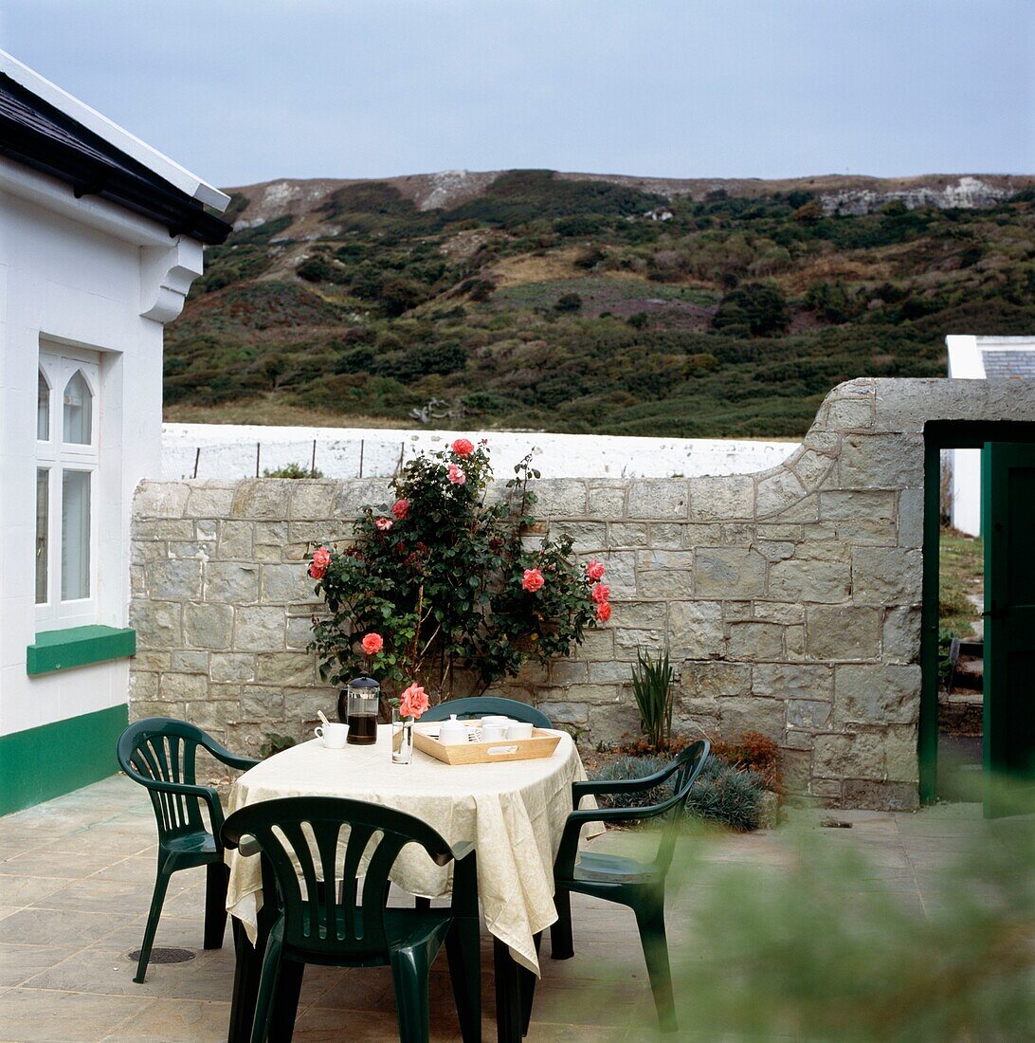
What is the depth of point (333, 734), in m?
4.125
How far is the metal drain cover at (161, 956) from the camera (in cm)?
422.3
